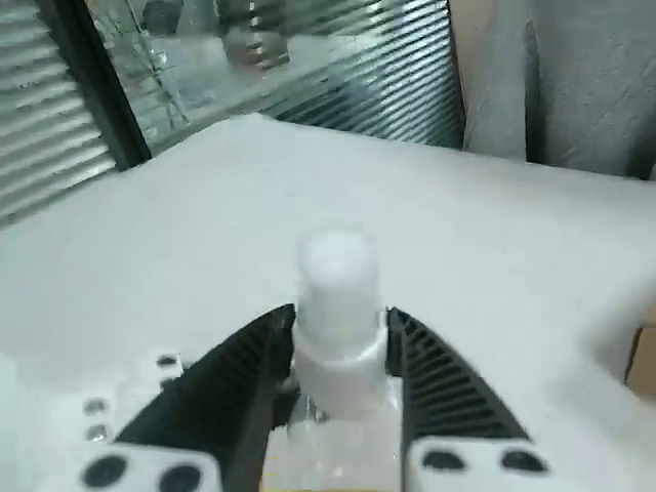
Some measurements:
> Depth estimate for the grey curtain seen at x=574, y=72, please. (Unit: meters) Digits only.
0.41
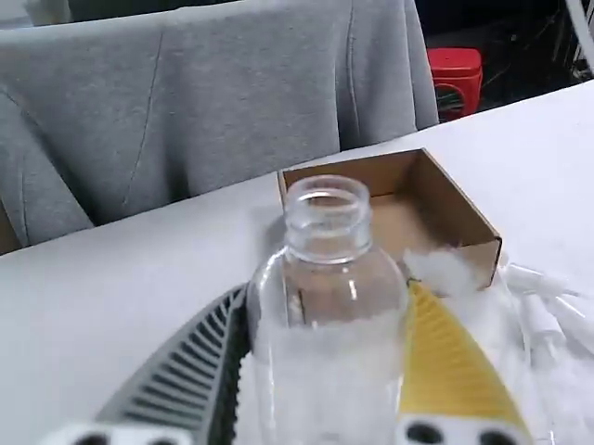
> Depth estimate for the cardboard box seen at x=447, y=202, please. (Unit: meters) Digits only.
0.42
